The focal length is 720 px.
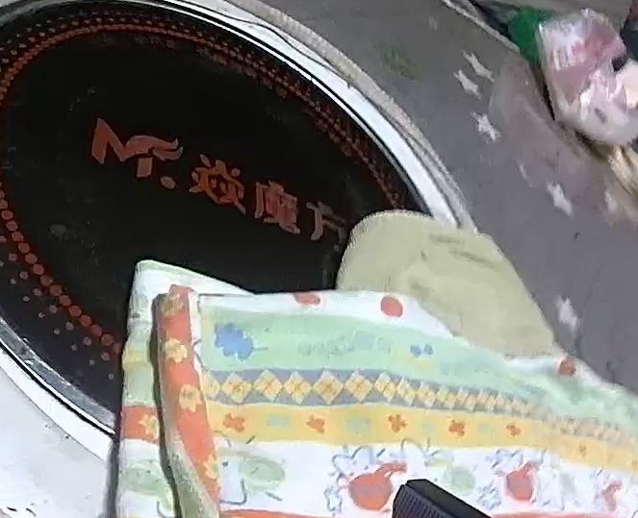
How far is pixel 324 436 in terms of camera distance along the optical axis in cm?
20.7

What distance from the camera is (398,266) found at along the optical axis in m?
0.29

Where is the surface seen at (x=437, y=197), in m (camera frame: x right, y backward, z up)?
(0.061, -0.365, 0.032)

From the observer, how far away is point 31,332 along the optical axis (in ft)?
0.62

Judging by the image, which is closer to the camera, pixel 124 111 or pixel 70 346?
pixel 70 346

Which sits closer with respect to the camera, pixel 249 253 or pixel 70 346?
pixel 70 346

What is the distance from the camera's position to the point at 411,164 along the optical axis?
37.0cm

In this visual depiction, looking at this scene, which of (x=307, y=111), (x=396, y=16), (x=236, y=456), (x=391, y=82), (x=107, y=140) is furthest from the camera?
(x=396, y=16)

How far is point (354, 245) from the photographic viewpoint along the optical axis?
0.935ft

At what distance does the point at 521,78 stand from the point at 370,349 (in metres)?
0.42

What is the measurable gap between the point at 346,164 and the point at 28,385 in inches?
7.84

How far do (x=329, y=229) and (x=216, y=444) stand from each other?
0.13 m

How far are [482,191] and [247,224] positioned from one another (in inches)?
7.05

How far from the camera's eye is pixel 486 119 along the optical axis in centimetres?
47.1

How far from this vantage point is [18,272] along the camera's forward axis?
0.20 meters

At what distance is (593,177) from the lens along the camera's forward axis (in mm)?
547

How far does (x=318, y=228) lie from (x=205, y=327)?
9.9cm

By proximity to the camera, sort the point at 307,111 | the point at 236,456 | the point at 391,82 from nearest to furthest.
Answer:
the point at 236,456
the point at 307,111
the point at 391,82

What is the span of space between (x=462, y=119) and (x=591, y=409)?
20.9 centimetres

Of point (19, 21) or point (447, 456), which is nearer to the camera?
point (447, 456)

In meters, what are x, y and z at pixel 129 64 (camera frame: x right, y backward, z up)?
(-0.077, -0.285, 0.082)

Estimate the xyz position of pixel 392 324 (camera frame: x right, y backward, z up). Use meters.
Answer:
(0.026, -0.247, -0.022)

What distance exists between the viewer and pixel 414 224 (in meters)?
0.30
